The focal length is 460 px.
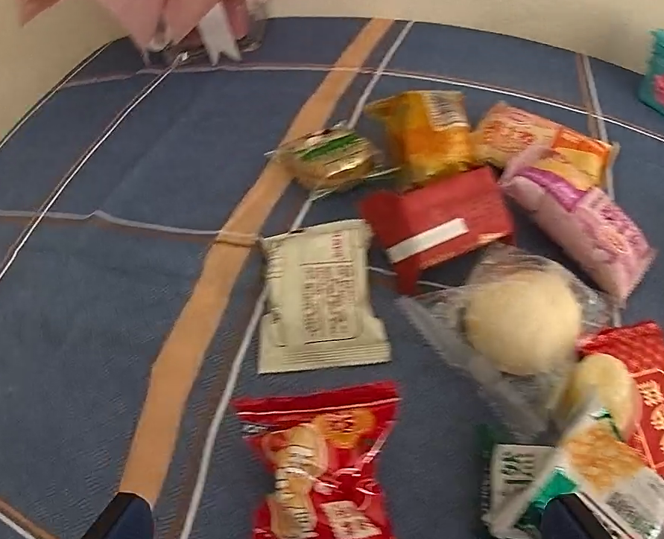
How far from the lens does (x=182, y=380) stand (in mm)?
250

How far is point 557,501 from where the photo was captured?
84 mm

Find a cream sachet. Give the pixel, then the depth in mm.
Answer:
(322, 296), 253 mm

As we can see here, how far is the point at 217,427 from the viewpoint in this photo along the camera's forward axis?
0.756 ft

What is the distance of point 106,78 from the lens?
1.771 feet

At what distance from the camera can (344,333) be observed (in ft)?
0.799

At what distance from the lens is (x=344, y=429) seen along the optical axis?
18.2cm

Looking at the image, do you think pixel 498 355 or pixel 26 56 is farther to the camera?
pixel 26 56

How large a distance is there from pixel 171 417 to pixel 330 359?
9.6 cm

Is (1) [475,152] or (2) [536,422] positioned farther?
(1) [475,152]

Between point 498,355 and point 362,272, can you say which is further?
point 362,272

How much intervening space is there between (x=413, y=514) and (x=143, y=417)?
16.0 cm

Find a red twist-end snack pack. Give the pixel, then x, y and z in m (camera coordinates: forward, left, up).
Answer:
(328, 486), at (0.170, 0.002, -0.087)

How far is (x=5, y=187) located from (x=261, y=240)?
1.174ft

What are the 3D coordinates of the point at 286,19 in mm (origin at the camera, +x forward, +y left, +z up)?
(552, 61, 342)

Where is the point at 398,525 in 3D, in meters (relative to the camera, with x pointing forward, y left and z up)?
(0.190, -0.031, -0.119)

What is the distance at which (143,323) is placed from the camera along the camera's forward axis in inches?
10.97

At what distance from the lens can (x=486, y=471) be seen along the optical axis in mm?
201

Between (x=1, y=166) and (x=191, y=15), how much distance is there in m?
0.314
